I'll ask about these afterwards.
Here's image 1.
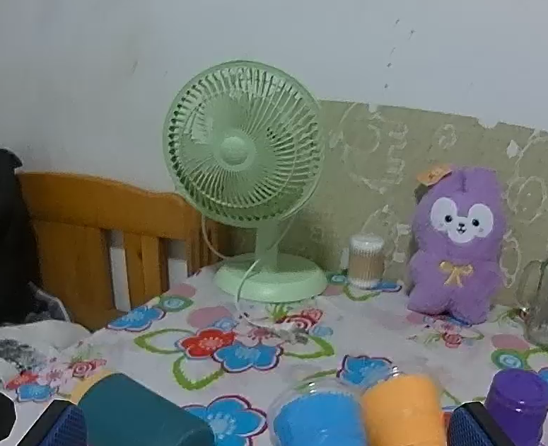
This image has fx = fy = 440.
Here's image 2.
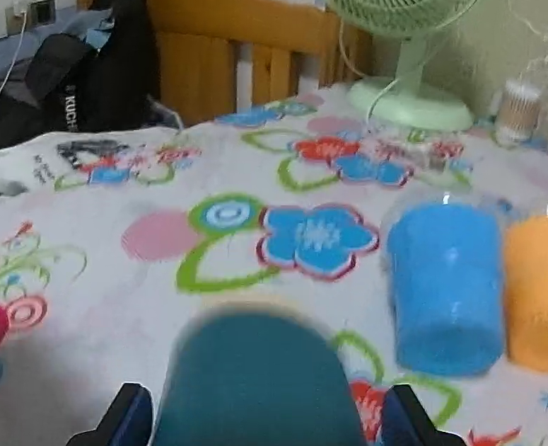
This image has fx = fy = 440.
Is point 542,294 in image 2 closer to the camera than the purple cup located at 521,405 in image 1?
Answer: Yep.
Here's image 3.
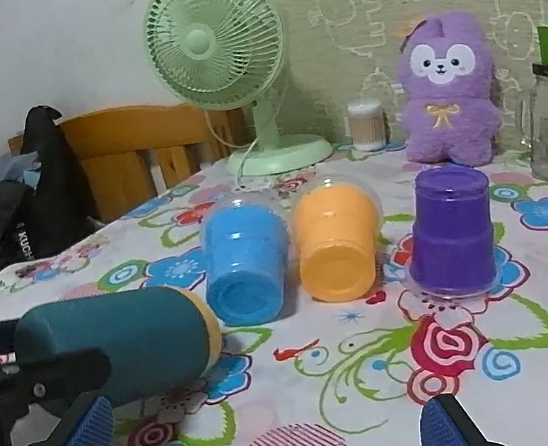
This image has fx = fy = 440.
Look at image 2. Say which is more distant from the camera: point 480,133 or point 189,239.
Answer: Point 480,133.
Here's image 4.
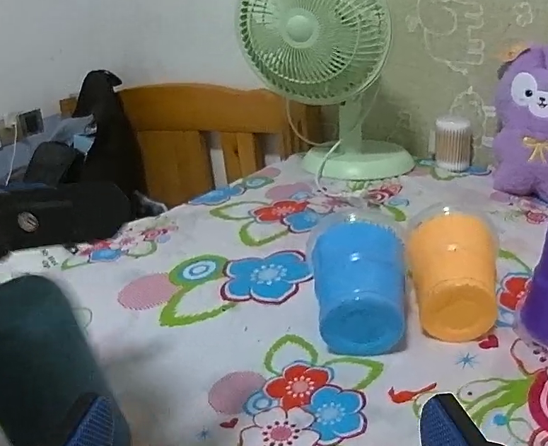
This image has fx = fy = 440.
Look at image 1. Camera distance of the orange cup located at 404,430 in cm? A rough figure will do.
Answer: 28 centimeters.
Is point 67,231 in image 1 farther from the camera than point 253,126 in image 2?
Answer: Yep.
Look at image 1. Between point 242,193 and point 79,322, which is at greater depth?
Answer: Point 79,322.
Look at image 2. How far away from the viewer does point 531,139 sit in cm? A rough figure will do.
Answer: 53 centimeters.
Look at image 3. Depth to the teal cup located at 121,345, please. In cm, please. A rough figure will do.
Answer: 19 centimeters.
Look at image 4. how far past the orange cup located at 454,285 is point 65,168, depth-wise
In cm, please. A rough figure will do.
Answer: 71 centimeters.
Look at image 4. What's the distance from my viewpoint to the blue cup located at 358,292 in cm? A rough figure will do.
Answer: 25 centimeters.
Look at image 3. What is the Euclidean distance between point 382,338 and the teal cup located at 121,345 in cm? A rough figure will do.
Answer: 16 centimeters.
